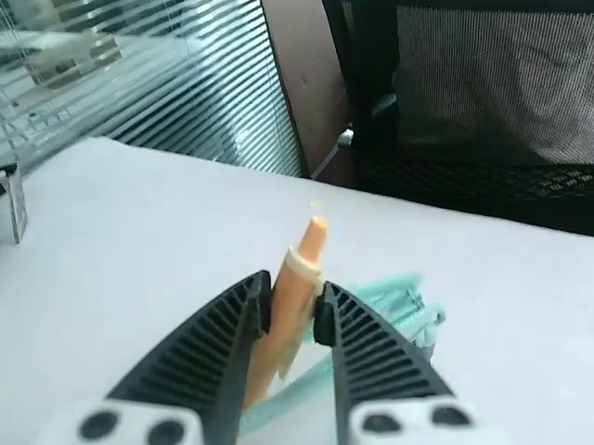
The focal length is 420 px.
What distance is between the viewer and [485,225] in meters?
0.476

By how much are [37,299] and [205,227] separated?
0.643 ft

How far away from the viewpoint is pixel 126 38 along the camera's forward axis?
860 mm

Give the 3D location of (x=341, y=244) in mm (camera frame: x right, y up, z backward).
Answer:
(40, -25, -478)

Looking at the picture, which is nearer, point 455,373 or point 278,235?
point 455,373

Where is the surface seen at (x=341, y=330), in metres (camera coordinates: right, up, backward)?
(0.009, -0.028, -0.107)

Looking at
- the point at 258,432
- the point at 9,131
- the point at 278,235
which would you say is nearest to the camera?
the point at 258,432

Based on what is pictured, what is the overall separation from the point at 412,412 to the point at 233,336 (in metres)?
0.045

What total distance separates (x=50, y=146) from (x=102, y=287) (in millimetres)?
443

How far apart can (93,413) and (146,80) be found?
0.971 m

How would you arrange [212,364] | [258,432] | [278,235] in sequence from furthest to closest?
[278,235] → [258,432] → [212,364]

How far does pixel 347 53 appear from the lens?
0.678 m

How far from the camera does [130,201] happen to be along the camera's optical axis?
22.81 inches

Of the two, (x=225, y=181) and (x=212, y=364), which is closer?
(x=212, y=364)

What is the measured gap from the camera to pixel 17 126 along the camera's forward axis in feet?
2.373

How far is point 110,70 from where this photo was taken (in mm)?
849

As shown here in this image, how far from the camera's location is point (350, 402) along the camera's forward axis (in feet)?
0.274

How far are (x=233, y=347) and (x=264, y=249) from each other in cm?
38.6

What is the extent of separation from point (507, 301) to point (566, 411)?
0.346 feet

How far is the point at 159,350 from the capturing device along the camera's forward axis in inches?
3.72

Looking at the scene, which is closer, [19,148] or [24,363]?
[24,363]

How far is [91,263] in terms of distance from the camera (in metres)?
0.494

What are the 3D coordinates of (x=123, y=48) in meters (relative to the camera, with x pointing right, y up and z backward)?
(-0.374, 0.358, -0.862)
